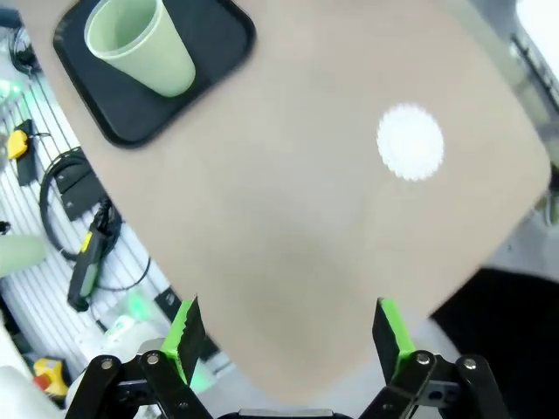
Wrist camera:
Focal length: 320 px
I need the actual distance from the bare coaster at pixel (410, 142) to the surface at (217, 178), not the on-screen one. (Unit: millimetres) 262 millimetres
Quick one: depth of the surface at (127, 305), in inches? 22.0 inches
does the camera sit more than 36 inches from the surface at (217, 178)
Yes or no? no
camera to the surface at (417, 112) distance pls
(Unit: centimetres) 39.4 centimetres
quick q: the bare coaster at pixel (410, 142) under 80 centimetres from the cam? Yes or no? yes
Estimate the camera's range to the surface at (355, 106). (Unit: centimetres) 39.7 centimetres
